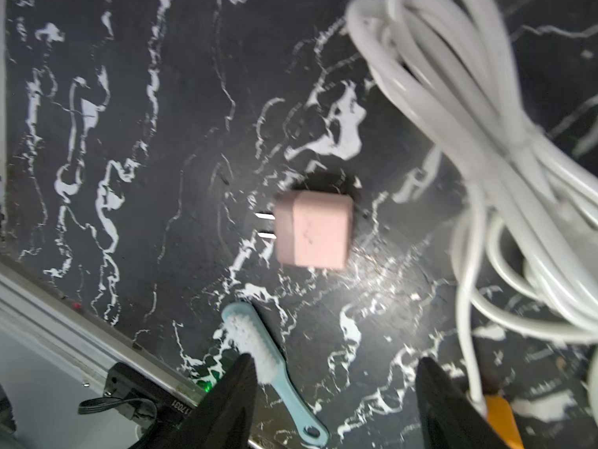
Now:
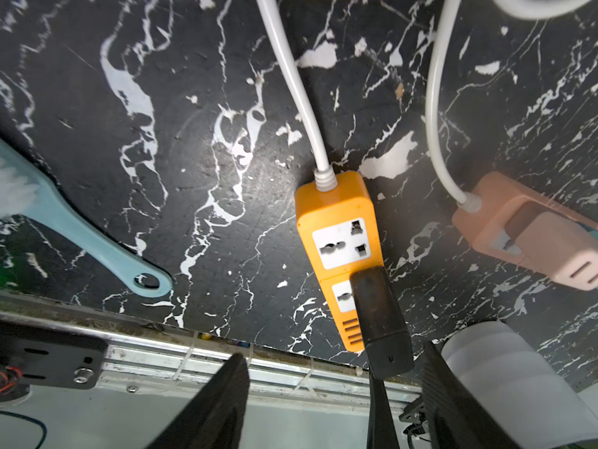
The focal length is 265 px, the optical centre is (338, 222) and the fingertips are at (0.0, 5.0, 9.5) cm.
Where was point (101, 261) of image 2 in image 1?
[288, 409]
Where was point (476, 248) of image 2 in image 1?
out of view
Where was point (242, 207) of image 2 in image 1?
[400, 405]
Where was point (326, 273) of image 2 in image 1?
out of view
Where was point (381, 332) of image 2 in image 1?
out of view
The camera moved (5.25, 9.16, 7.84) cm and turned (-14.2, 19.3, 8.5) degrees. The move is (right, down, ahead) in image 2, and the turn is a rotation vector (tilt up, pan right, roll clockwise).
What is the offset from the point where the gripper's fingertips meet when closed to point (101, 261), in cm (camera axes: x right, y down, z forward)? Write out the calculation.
In image 1: (288, 409)
Lens distortion: small
With the camera's turn undone = (288, 409) rotated by (14.2, -19.3, -8.5) degrees = (224, 348)
Parallax in x = 224 - 101 = 123 px
Pixels from centre = 224 - 338 = -114 px
Depth = (focal length * move right - pixels from centre * move ahead) / parallax = (265 * 5.25 - (-114) * 7.84) / 123 = (1391.25 - (-893.76)) / 123 = 2285.01 / 123 = 18.6 cm
Right of the camera = (x - centre x) * depth / focal length = (101 - 338) * 18.6 / 265 = -16.6 cm
Down from the camera = (y - centre y) * depth / focal length = (261 - 222) * 18.6 / 265 = 2.7 cm
From the fingertips = (right, down, depth) - fingertips = (-16.6, 2.7, 18.6) - (0.0, 5.0, 9.5) = (-16.6, -2.3, 9.1) cm
Is that point where the fingertips would close? no
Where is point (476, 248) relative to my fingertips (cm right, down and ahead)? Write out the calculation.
In image 1: out of view, so can't triangulate
Depth by eye: about 19.6 cm
Right of the camera = (x - centre x) * depth / focal length = (476 - 338) * 19.6 / 265 = 10.2 cm
Down from the camera = (y - centre y) * depth / focal length = (248 - 222) * 19.6 / 265 = 1.9 cm
From the fingertips = (right, down, depth) - fingertips = (10.2, 1.9, 19.6) - (0.0, 5.0, 9.5) = (10.2, -3.1, 10.1) cm
Is that point where the fingertips would close? no
